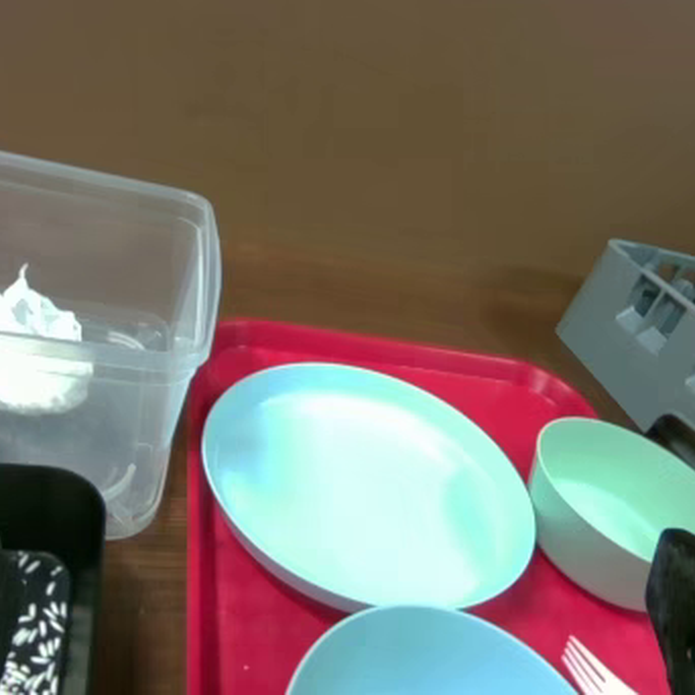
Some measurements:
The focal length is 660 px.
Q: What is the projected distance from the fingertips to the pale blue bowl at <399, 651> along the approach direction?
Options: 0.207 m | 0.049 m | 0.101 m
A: 0.101 m
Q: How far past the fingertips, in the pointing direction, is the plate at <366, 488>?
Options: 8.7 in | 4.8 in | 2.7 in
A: 8.7 in
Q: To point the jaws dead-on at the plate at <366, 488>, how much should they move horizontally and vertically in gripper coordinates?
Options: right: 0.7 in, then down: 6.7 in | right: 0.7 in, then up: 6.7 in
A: right: 0.7 in, then down: 6.7 in
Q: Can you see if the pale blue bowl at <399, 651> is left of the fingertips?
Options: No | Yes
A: No
